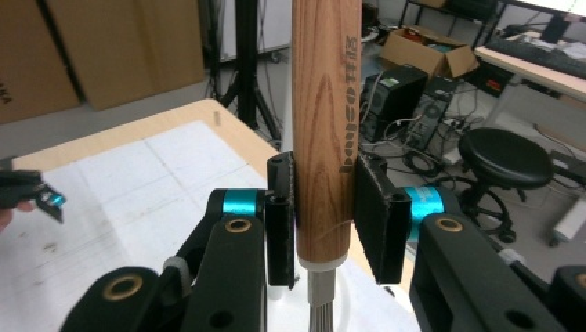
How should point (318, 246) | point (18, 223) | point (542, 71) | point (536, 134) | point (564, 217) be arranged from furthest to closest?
point (536, 134) → point (564, 217) → point (542, 71) → point (18, 223) → point (318, 246)

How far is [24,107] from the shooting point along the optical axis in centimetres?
154.0

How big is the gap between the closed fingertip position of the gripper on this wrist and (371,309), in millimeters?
367

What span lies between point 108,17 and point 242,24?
77.2cm

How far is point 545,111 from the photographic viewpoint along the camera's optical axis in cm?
207.8

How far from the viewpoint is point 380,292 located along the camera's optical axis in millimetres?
429

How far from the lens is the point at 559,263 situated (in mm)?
1302

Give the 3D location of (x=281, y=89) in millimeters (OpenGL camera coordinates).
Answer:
(-83, 556, -2190)

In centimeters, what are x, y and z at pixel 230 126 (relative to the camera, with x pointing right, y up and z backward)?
(-15.0, 9.4, -72.1)

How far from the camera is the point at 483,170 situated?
105.2 centimetres

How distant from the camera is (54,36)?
1.51 metres

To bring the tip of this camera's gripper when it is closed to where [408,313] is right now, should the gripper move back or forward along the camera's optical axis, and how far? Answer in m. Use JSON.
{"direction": "forward", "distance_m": 0.298}

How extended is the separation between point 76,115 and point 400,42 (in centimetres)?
232.0

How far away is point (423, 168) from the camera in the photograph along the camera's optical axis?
166.6cm

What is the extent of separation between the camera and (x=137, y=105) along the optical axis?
1803 mm

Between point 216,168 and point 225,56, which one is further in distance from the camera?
point 225,56

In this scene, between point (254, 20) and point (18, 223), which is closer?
point (18, 223)

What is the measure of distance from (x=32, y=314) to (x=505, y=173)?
1238 millimetres

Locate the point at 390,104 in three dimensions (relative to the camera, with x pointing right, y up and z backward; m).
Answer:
(0.530, 0.331, -1.626)

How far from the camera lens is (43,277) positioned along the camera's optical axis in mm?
400

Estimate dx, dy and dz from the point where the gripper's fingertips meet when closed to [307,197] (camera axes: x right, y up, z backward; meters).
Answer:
(-0.004, -0.004, 0.015)

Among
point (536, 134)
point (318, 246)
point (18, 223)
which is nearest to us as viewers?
point (318, 246)

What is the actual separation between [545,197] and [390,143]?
860mm

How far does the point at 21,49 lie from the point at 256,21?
3.728 ft

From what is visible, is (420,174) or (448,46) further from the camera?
(448,46)

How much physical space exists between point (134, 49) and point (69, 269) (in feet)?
5.26

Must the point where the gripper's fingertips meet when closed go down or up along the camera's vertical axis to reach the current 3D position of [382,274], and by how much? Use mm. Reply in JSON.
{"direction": "down", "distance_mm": 23}
